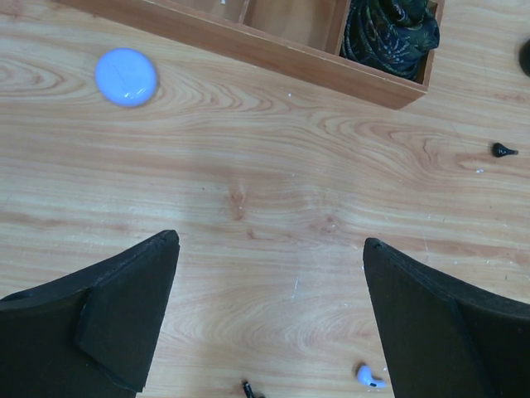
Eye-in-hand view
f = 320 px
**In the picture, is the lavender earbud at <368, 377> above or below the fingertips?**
The lavender earbud at <368, 377> appears below the fingertips in the picture.

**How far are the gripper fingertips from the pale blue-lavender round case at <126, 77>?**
It measures 8.3 in.

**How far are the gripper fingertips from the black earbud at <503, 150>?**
It measures 12.8 in.

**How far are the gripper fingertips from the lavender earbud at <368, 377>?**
It measures 9.2 in.

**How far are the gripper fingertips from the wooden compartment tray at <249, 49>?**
It measures 8.1 in.

